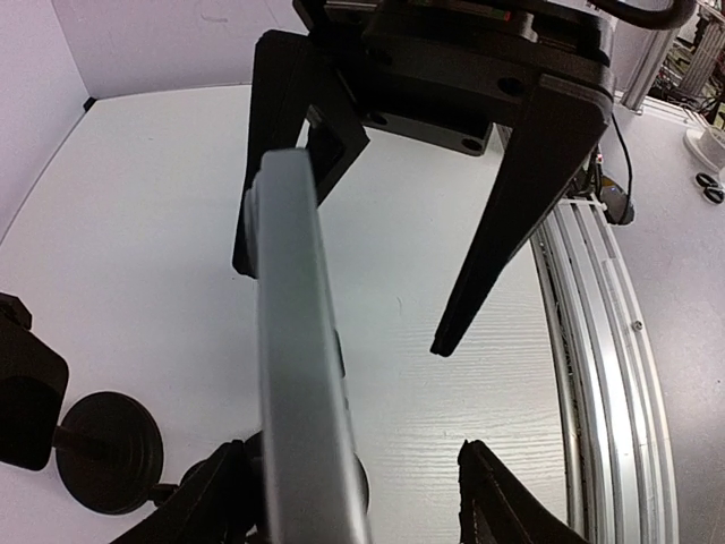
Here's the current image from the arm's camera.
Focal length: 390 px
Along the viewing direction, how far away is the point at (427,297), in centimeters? 36
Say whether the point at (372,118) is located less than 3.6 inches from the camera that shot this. Nope.
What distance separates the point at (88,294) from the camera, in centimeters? 36
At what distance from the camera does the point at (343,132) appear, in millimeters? 144
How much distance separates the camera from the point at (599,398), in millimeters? 289
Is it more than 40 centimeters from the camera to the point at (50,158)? Yep.
